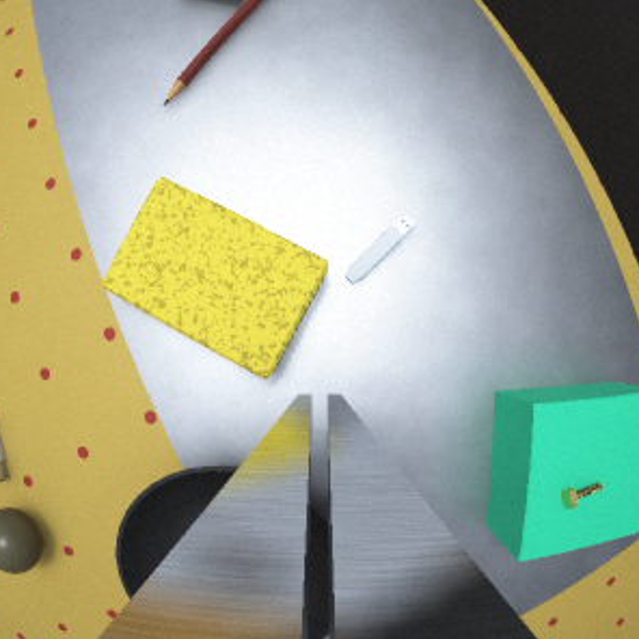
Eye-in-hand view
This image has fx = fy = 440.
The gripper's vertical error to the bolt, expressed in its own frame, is 8.2 cm down.
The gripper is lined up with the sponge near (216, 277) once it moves 5.4 cm to the left and 1.1 cm up.
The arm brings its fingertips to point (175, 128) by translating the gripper 9.4 cm to the left, 9.3 cm up and 17.0 cm forward.
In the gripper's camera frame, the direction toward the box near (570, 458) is down.
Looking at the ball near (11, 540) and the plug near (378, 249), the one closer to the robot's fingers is the plug.
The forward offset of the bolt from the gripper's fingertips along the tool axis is 2.4 cm.
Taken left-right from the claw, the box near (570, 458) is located 13.8 cm to the right.
